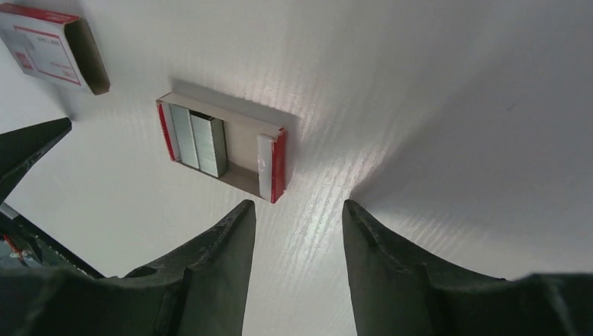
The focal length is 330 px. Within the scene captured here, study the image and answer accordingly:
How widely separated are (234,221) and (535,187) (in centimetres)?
9.9

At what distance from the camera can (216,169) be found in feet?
0.55

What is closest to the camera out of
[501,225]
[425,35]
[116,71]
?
[425,35]

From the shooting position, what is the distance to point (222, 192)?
19.3 centimetres

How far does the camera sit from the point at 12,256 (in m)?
0.57

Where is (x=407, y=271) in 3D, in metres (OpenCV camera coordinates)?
(0.024, 0.022, 0.070)

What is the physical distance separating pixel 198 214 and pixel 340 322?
0.382ft

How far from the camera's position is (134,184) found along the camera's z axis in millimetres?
242

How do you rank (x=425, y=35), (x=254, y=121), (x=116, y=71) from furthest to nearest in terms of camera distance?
(x=116, y=71), (x=254, y=121), (x=425, y=35)

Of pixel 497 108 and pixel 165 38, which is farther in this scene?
pixel 165 38

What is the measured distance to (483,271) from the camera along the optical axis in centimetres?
13.3

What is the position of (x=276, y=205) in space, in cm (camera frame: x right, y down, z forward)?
(-1.1, 2.0, 17.5)

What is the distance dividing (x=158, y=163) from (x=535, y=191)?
19.7cm

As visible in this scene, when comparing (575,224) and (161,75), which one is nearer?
(575,224)

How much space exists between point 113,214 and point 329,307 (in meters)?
0.21

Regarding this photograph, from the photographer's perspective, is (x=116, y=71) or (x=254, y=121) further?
(x=116, y=71)

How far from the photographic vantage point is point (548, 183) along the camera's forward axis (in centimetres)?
10.2

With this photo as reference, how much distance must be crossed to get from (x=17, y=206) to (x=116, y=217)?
263 millimetres

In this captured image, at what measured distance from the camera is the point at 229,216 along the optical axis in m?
0.12

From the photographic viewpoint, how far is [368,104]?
0.387ft

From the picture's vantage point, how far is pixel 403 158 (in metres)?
0.12

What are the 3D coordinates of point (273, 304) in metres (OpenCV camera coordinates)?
(-0.017, 0.099, 0.241)

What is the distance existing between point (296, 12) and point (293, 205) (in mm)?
92
